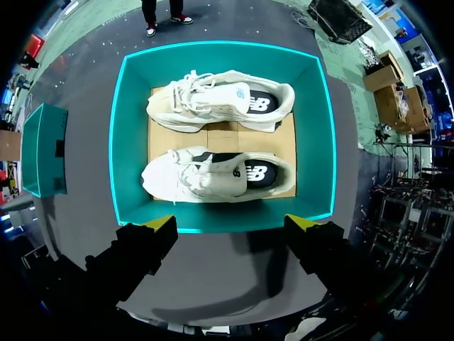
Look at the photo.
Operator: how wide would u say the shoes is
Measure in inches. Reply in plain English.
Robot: 3.3 inches, roughly.
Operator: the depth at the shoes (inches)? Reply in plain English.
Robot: The camera is 9.3 inches from the shoes.
